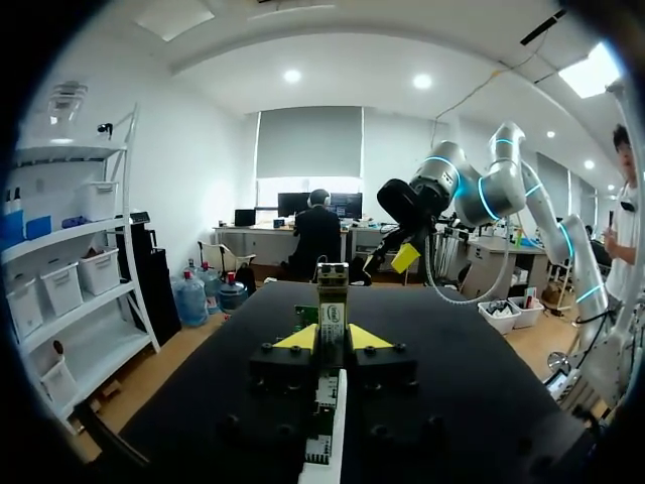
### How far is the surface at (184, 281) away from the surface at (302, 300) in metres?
1.48 meters

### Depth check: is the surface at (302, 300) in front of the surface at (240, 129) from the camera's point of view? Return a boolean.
true

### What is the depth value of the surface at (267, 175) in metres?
3.03 meters

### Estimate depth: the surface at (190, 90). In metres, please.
1.56 meters

